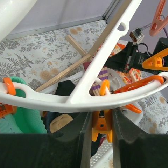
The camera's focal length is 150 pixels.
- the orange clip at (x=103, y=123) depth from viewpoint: 12.6 cm
